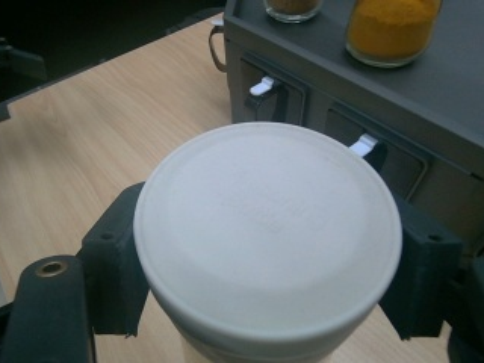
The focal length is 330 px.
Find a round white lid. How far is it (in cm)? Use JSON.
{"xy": [266, 230], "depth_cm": 7.4}
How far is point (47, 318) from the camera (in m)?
0.053
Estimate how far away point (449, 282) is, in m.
0.070
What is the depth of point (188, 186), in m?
0.084
